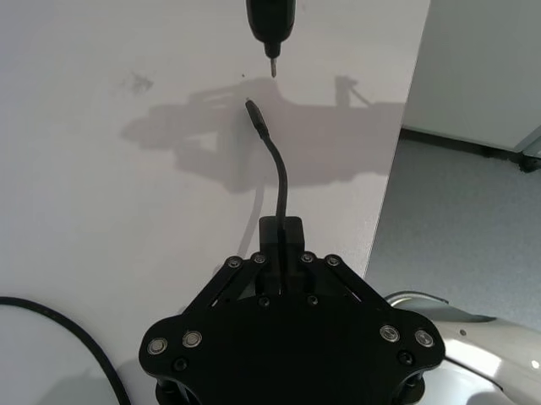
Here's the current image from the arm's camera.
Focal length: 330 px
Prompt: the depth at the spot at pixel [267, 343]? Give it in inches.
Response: I'd estimate 3.9 inches.

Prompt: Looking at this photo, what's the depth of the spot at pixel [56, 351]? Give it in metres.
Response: Depth: 0.190 metres.

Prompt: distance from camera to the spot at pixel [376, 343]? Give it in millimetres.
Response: Roughly 99 millimetres.

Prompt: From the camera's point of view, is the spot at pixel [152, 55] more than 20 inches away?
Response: no

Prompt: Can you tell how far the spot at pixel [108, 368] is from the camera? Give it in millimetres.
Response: It's 184 millimetres away.

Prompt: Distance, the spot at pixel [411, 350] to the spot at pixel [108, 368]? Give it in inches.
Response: Somewhere around 6.5 inches.

